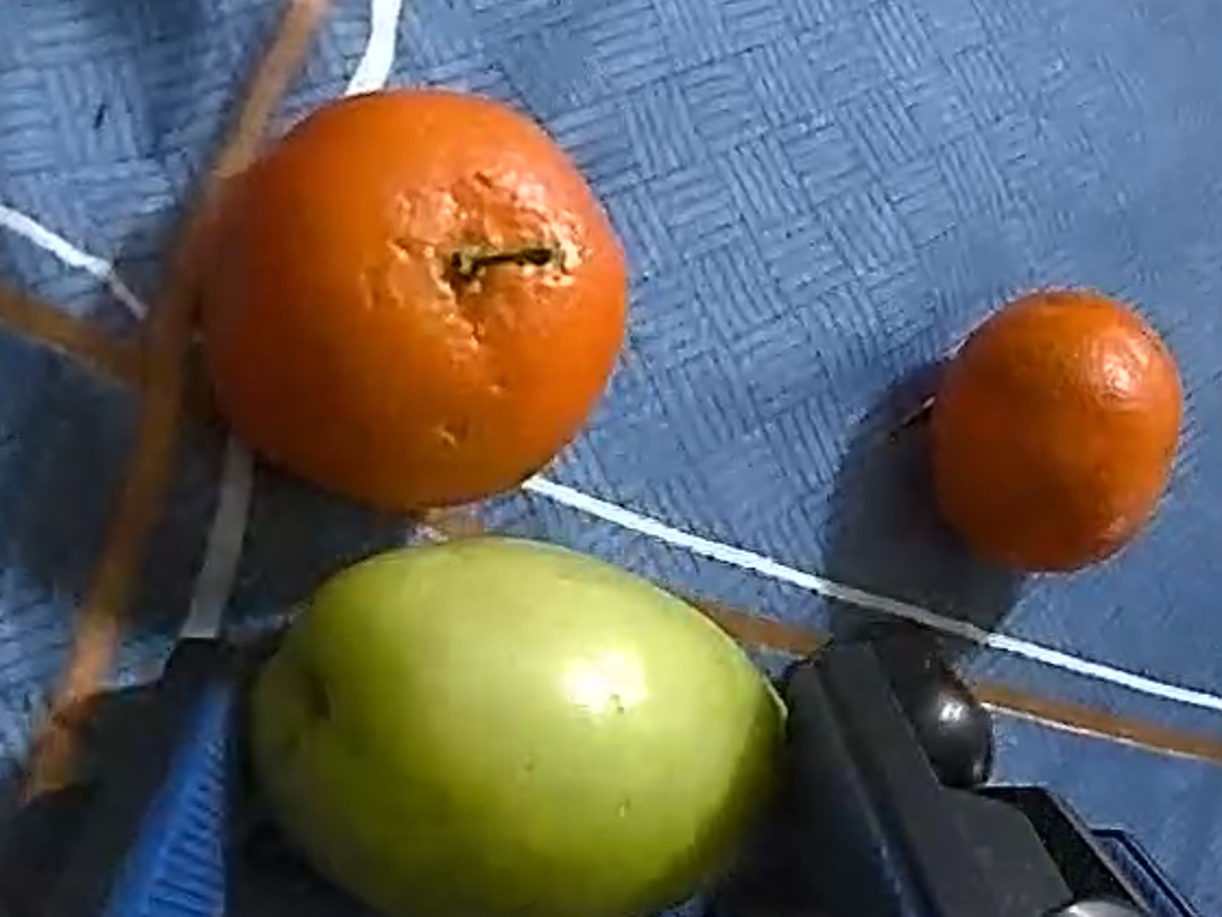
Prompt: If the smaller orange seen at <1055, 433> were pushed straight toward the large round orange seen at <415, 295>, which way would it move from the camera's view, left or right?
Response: left

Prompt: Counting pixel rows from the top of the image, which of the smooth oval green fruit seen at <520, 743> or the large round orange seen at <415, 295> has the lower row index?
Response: the large round orange

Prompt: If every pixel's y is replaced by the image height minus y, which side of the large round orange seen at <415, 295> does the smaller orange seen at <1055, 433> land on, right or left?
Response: right

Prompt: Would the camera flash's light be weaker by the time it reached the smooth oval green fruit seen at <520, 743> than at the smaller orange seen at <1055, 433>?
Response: no

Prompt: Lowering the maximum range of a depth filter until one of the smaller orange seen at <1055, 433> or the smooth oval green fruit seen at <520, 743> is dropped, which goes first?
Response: the smaller orange

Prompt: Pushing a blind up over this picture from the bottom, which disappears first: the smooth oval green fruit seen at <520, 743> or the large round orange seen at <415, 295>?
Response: the smooth oval green fruit

